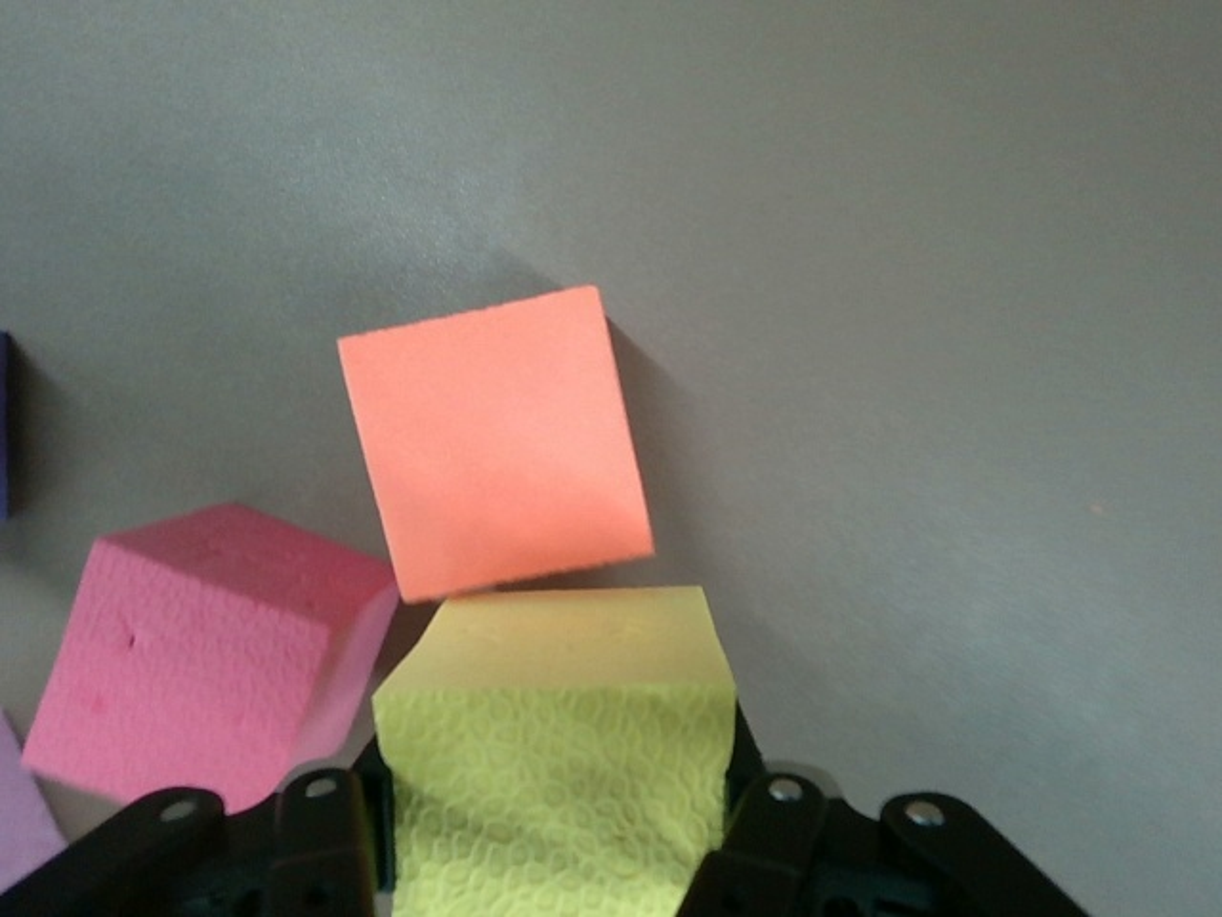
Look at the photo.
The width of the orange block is 6.0 centimeters.
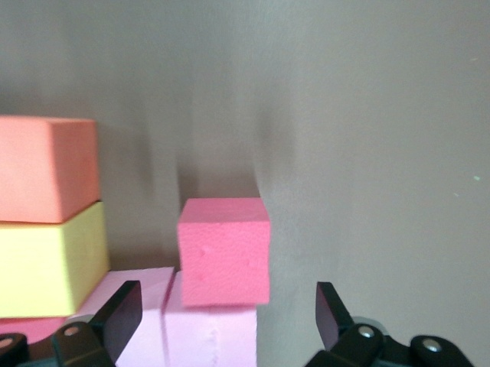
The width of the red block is 5.5 centimeters.
